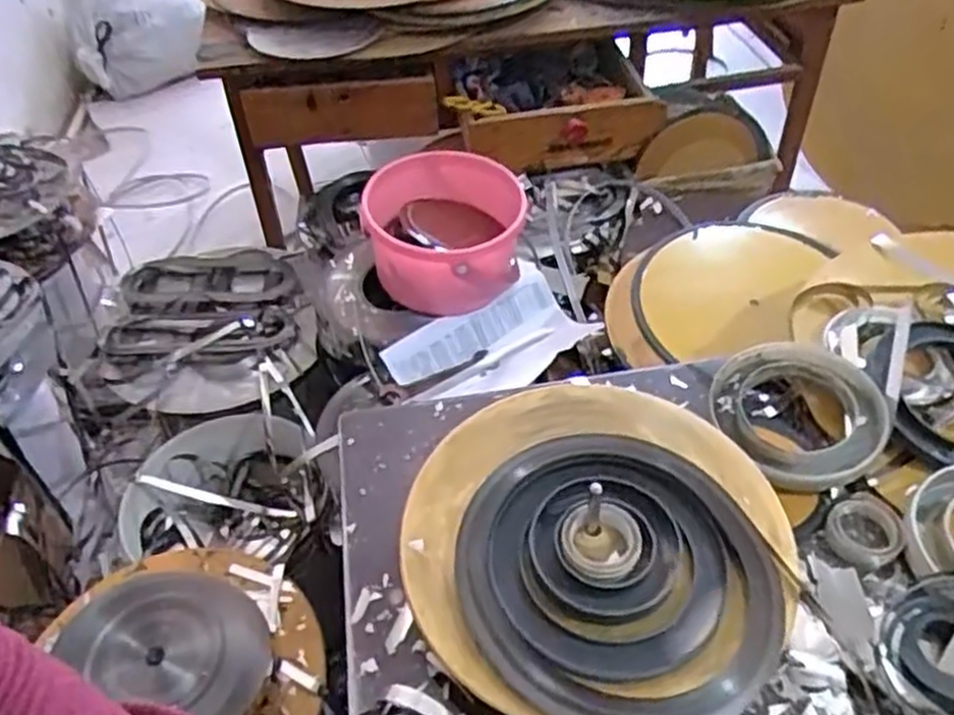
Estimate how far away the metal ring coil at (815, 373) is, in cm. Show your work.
Endpoints: (712, 417), (894, 417)
Actual size ~ 16.0 cm
Size in pixels = 894 - 712 = 182 px
Focal length ~ 790 px
Depth = focal length * actual size / size in pixels = 790 * 16.0 / 182 = 69.5 cm
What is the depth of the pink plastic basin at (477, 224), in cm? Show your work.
Endpoints: (359, 216), (526, 216)
Actual size ~ 22.4 cm
Size in pixels = 526 - 359 = 167 px
Depth = focal length * actual size / size in pixels = 790 * 22.4 / 167 = 106.0 cm
